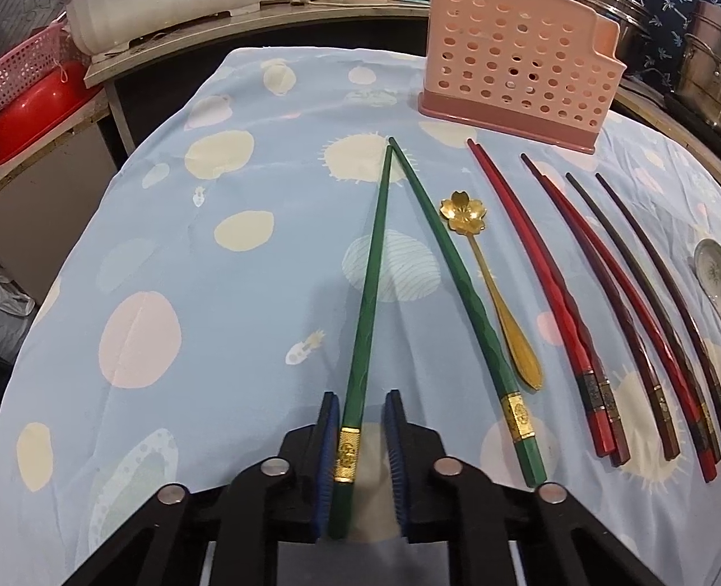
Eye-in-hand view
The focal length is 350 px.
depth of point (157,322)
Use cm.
Point (157,322) sits about 14.1 centimetres away.
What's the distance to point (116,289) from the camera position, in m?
0.151 metres, roughly.
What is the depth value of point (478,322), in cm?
Depth: 14.9 centimetres.
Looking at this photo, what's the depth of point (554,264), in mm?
Approximately 171 millimetres.
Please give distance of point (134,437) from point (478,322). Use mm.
They're about 156 millimetres apart.
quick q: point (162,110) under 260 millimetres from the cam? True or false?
false
